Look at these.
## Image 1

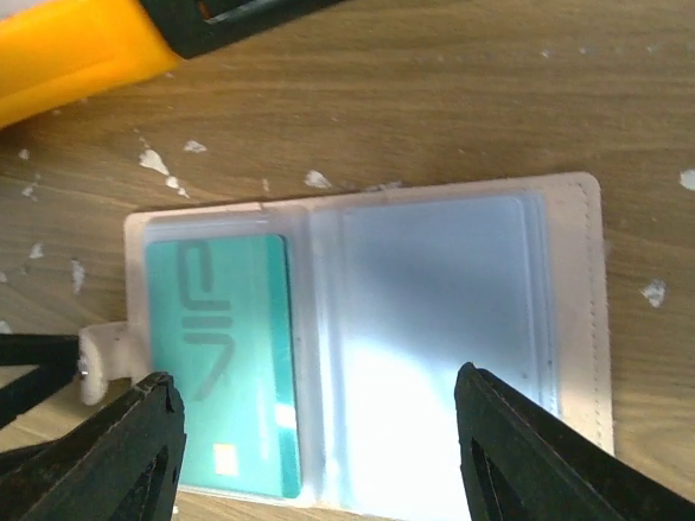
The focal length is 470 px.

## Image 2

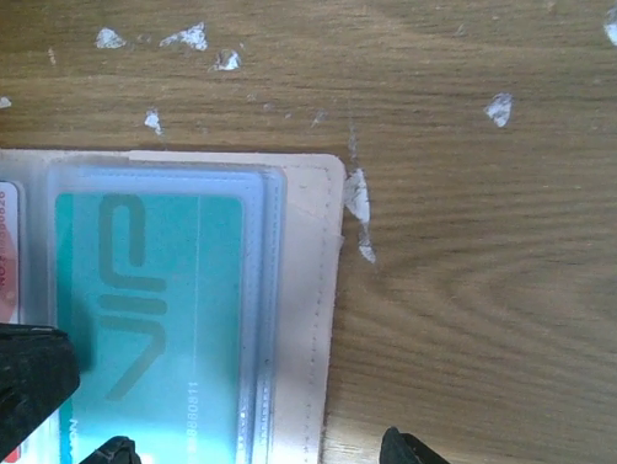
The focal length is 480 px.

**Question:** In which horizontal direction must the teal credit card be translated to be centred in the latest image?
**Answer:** right

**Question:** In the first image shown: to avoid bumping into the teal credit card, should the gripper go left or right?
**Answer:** right

